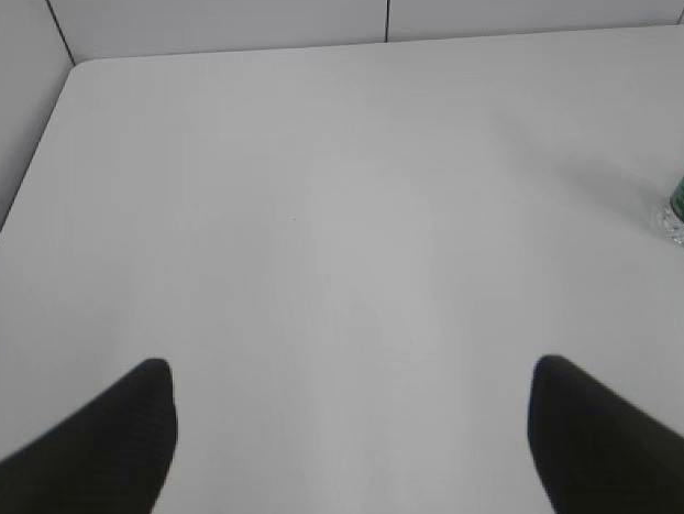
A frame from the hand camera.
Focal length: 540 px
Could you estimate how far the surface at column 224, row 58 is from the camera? 67.2 cm
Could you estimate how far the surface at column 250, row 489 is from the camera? 34.3 cm
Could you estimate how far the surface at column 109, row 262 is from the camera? 46.5 cm
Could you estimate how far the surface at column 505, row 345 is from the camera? 39.9 cm
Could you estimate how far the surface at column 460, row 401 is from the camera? 37.3 cm
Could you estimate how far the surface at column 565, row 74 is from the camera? 61.6 cm
